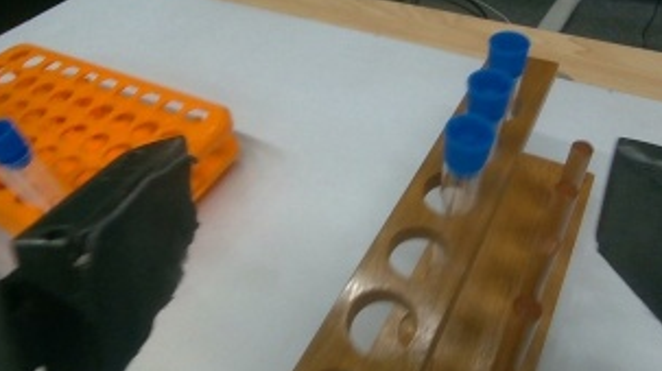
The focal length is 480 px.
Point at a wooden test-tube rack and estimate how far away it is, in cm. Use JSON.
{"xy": [457, 343], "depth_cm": 21.4}
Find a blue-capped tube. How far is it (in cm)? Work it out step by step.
Pixel: (468, 132)
Edges: (445, 163), (484, 166)
Span in the image = sqrt((484 - 445)**2 + (166 - 163)**2) = 39 px
True span ~ 1.3 cm
Distance from the camera = focal length * true span / span in the image = 480 * 1.3 / 39 = 16.0 cm
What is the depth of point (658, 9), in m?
1.541
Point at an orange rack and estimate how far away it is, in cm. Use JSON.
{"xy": [88, 112], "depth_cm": 32.1}
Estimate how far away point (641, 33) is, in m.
1.461
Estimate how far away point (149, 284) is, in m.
0.073
